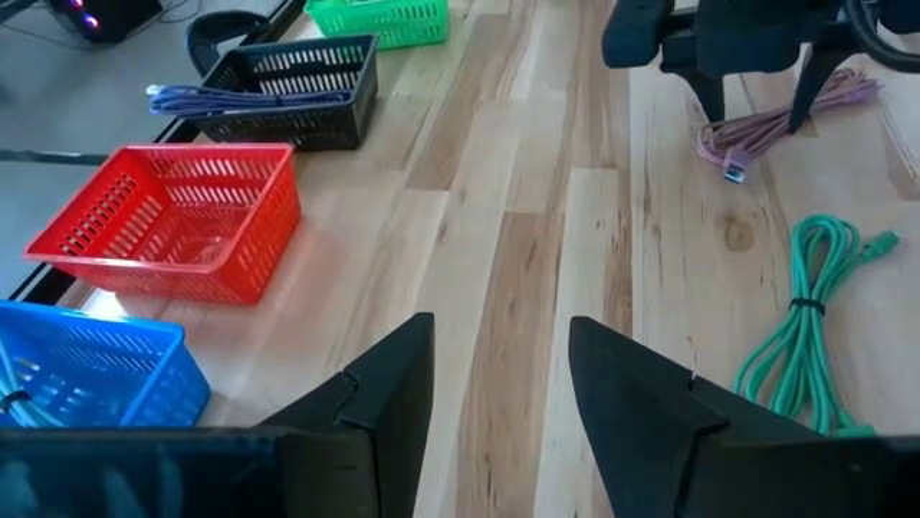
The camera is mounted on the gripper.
**Which is positioned farther from the gripper's fingertips, the blue basket at column 107, row 371 or the black basket at column 311, row 65?
[1] the blue basket
[2] the black basket**
2

**Does the red basket at column 174, row 229 sit left of your fingertips?
[1] No
[2] Yes**
2

**Vertical direction only, in the image: which way is the black basket at column 311, row 65 from the red basket at column 174, row 229, up or down?
[1] up
[2] down**
1

**With a forward move of 500 millimetres, do the fingertips end up beyond where they'd be level with the red basket at column 174, row 229?
[1] No
[2] Yes**
2

